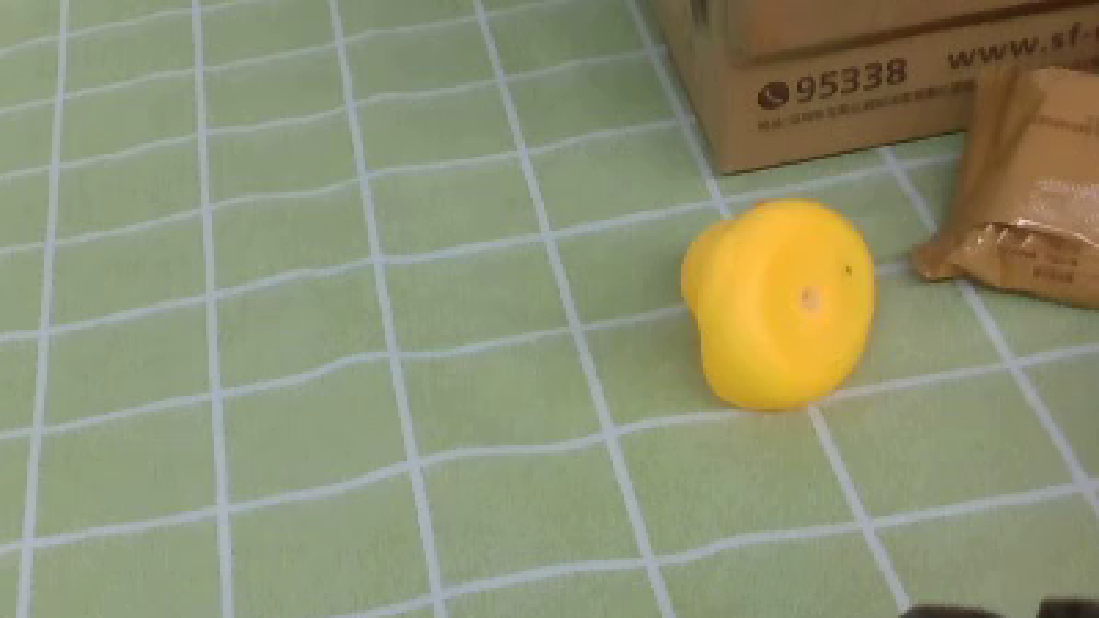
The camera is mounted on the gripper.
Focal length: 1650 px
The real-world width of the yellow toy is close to 4.4 cm.
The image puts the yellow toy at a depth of 38.2 cm.
